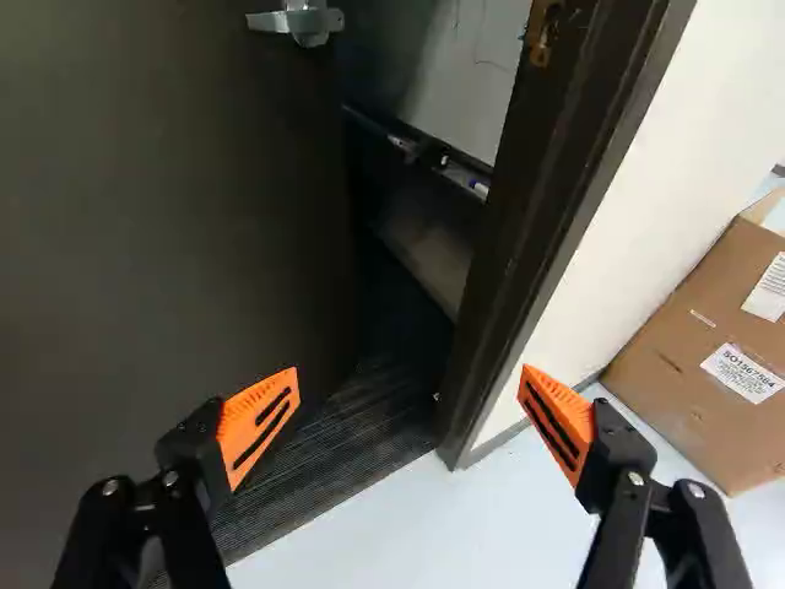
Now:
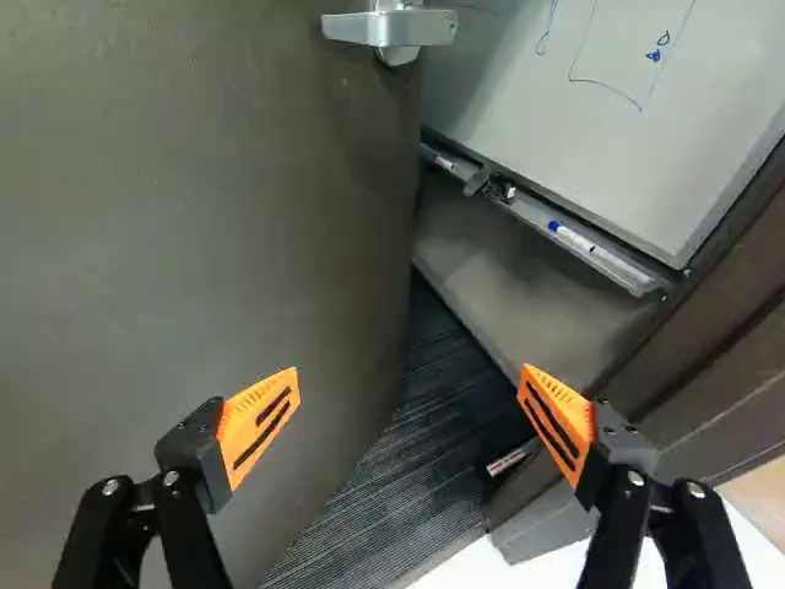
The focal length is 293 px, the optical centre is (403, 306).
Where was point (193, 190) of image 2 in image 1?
[169, 125]
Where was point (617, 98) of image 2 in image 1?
[504, 74]
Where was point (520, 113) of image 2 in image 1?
[445, 92]
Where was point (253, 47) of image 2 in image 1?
[205, 36]
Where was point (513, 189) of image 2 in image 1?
[445, 157]
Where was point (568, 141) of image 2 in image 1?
[477, 112]
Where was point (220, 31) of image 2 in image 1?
[183, 26]
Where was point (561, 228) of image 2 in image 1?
[477, 185]
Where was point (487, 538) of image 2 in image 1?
[434, 452]
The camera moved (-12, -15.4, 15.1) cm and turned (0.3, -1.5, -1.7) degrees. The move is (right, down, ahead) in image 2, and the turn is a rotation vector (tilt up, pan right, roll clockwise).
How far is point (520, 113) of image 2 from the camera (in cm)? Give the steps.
Same point in image 1: (445, 92)
Lens distortion: small
Without the rotation = (445, 92) rotated by (-0.3, 1.5, 1.7) degrees = (459, 95)
Parallax in x = 459 - 520 = -61 px
Pixels from centre = 459 - 403 = 56 px
Depth = (focal length * move right - pixels from centre * move ahead) / parallax = (293 * (-12) - 56 * 15.1) / (-61) = (-3516 - 845.6) / (-61) = -4361.6 / (-61) = 71.5 cm
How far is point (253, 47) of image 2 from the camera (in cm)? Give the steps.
Same point in image 1: (205, 36)
Lens distortion: too large to triangulate
Depth by eye: about 23.1 cm
